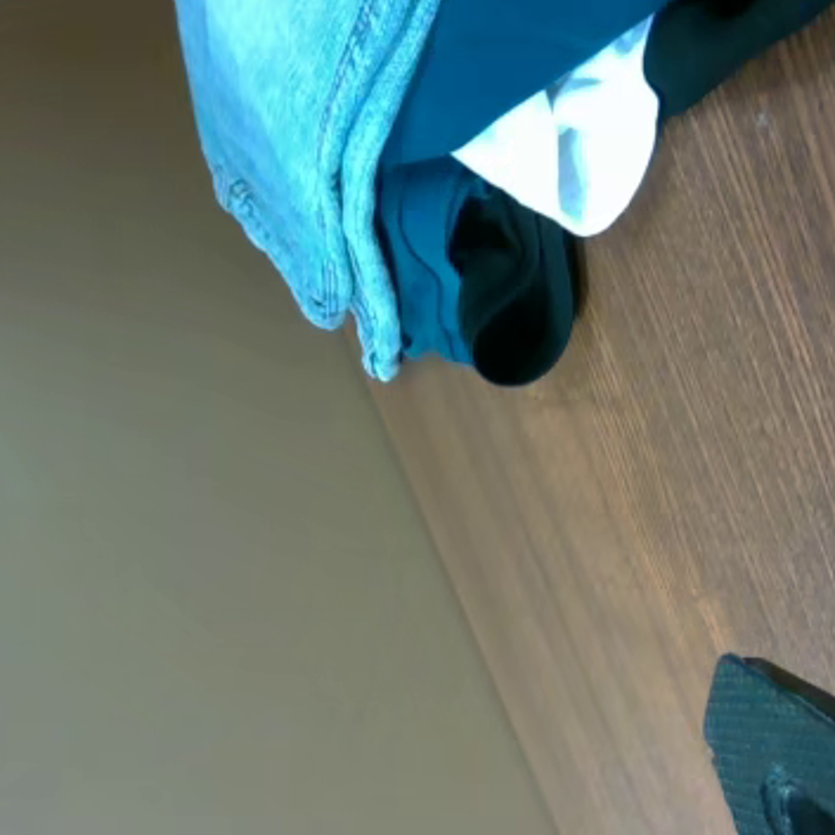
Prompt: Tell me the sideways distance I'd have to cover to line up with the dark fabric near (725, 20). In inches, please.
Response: Right: 2.6 inches.

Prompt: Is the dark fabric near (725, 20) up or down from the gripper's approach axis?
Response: Up.

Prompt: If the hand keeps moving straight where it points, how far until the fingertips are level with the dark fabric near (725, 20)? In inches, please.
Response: 3.4 inches.

